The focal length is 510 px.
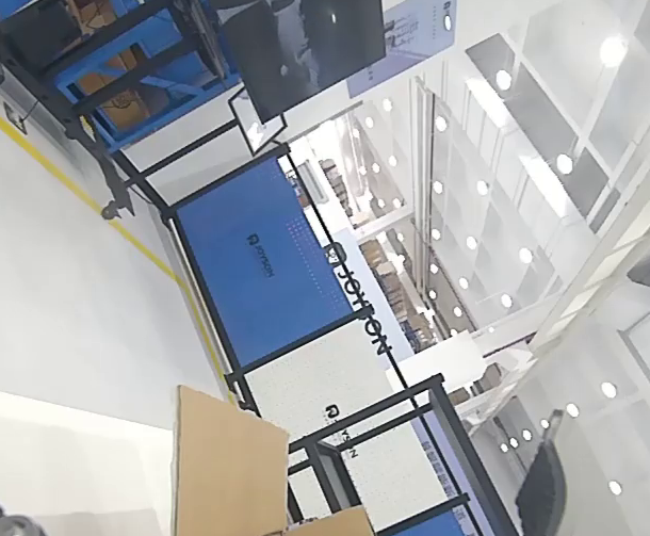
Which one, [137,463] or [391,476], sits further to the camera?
[391,476]

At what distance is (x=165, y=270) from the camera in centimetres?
363.0

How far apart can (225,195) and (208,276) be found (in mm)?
718

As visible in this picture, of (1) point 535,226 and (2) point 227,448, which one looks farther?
(1) point 535,226

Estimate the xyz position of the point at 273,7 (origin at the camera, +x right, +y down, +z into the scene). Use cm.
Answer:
(-24.3, -117.9, 265.0)

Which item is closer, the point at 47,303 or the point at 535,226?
the point at 47,303

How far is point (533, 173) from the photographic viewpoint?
6180mm

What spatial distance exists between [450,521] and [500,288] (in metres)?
4.658

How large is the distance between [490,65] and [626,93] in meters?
1.497

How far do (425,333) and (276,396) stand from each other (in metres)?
3.507

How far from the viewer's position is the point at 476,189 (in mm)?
7012

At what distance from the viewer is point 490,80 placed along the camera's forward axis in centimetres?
617.7

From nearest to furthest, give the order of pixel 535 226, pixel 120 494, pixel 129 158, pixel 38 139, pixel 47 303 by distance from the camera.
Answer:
1. pixel 120 494
2. pixel 47 303
3. pixel 38 139
4. pixel 129 158
5. pixel 535 226

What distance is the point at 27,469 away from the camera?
421 millimetres

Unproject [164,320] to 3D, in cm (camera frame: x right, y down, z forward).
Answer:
(-97.1, 30.5, 307.5)

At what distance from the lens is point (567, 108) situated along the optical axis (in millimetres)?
5535

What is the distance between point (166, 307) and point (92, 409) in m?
1.508

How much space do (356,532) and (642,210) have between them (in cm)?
527.5

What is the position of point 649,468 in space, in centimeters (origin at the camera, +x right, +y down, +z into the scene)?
(422.9, 252.0, 626.8)

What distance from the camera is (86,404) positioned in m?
1.746

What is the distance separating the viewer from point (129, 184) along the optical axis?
354.7 centimetres

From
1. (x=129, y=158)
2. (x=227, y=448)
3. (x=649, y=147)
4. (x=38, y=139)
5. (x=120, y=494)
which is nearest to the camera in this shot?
(x=227, y=448)

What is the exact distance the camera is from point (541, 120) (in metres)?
5.979
